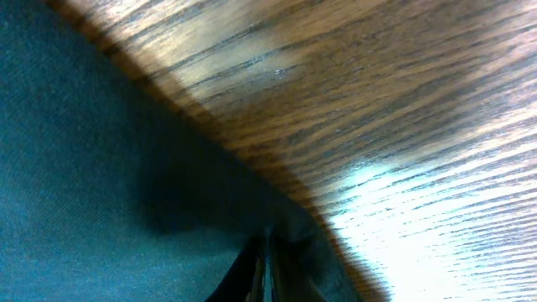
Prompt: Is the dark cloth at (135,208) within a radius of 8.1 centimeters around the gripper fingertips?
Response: Yep.

